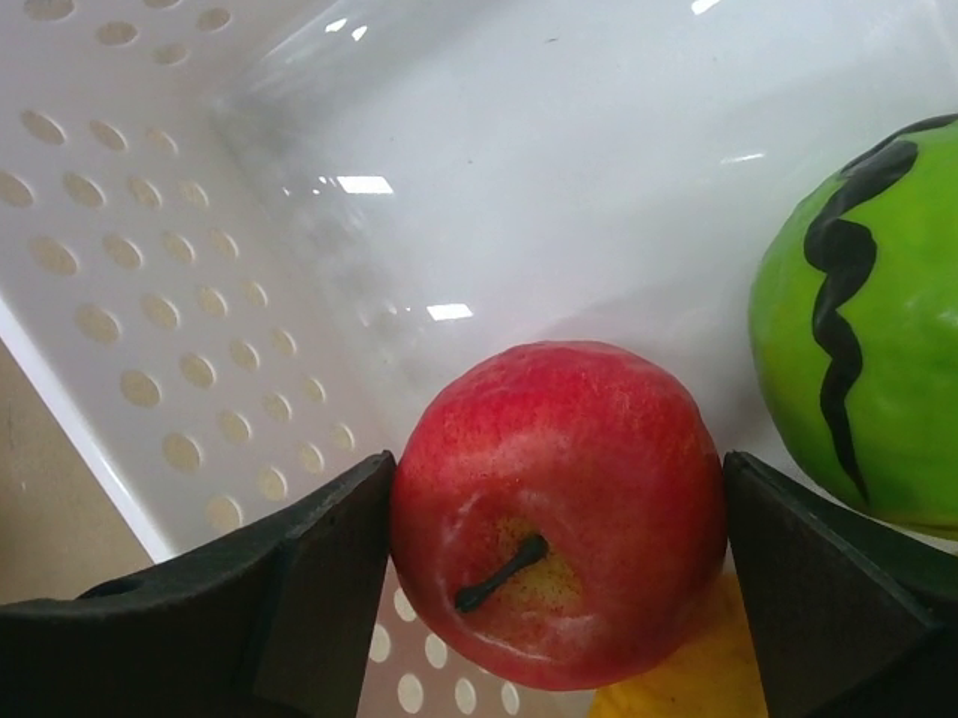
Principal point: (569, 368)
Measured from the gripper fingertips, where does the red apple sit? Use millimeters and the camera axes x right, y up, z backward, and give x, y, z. (0, 3, 35)
